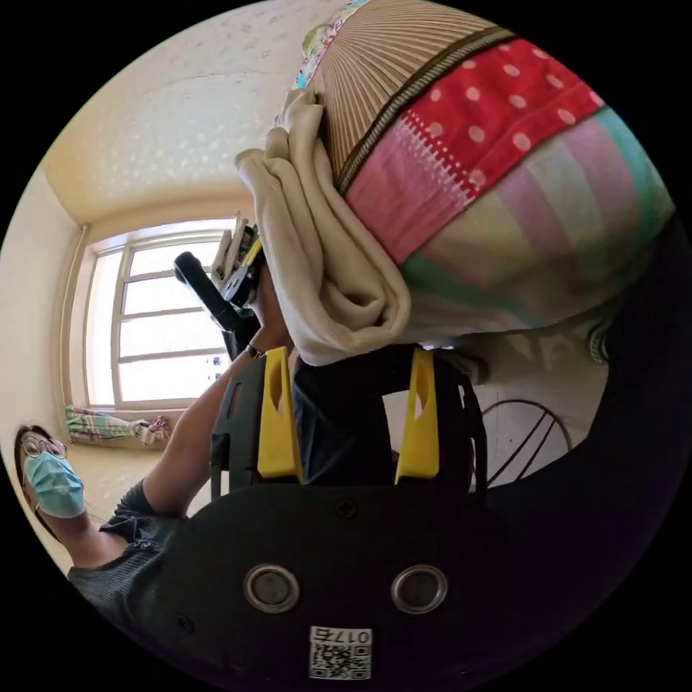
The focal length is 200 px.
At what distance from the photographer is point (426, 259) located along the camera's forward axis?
116 mm

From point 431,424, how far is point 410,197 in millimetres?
119

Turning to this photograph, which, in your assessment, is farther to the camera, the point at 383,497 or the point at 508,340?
the point at 508,340

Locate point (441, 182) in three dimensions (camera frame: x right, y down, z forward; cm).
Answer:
(4.9, -8.9, 7.5)

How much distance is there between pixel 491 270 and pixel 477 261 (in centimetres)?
1.1

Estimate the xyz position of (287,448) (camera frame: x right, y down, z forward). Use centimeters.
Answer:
(-2.1, 3.3, 6.5)

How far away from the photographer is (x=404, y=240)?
115 millimetres

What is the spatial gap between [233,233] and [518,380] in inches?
43.82

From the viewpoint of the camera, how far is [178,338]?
1.536 meters

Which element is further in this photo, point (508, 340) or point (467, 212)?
point (508, 340)

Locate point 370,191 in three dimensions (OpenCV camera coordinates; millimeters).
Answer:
(15, -106, 107)

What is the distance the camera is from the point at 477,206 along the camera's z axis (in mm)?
71

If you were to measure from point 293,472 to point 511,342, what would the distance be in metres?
0.745

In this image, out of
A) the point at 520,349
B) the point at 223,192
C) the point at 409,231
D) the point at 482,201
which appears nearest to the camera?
the point at 482,201

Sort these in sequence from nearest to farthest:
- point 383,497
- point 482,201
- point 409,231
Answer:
point 383,497
point 482,201
point 409,231

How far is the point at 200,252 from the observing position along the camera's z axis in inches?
63.15

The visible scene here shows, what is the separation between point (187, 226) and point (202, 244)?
10.42 inches

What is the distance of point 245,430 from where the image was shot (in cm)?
7.0

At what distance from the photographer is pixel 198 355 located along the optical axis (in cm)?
158.3

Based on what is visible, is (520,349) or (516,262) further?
(520,349)

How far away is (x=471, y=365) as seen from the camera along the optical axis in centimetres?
64.4

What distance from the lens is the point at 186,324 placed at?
1570 millimetres

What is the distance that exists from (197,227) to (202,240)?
5.99 inches
